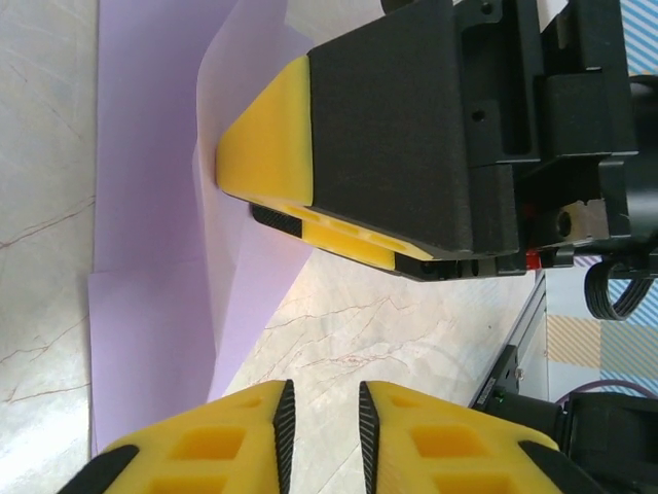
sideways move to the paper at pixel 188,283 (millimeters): left: 48
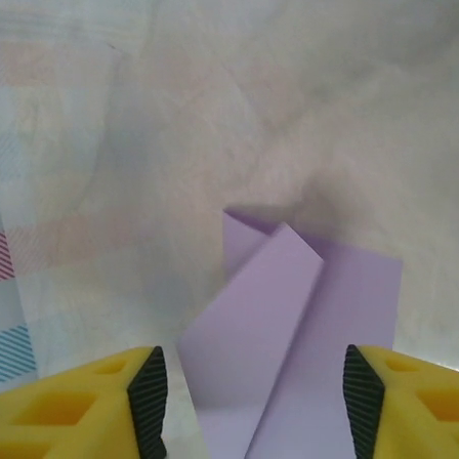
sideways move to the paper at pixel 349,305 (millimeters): right: 39
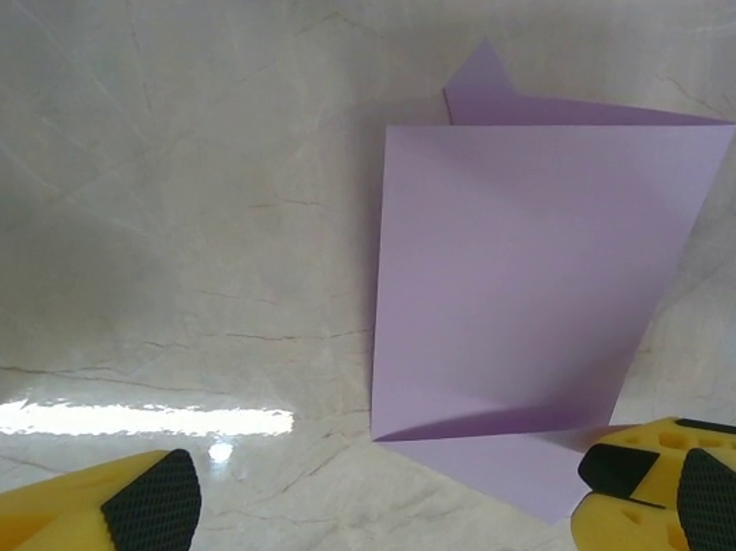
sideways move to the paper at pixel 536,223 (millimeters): right: 28
